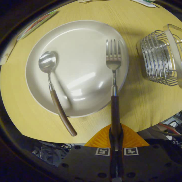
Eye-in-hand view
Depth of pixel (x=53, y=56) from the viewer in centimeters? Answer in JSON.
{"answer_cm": 15}
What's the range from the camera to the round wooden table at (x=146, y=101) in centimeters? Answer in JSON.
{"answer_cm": 15}
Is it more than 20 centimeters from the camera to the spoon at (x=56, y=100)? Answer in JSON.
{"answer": false}
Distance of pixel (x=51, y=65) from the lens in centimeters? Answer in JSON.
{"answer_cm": 15}
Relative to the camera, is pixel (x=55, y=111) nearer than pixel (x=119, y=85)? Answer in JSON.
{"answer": false}
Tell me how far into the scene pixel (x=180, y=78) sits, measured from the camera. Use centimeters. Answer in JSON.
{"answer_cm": 4}
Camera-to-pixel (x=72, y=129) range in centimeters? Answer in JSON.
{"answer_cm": 13}
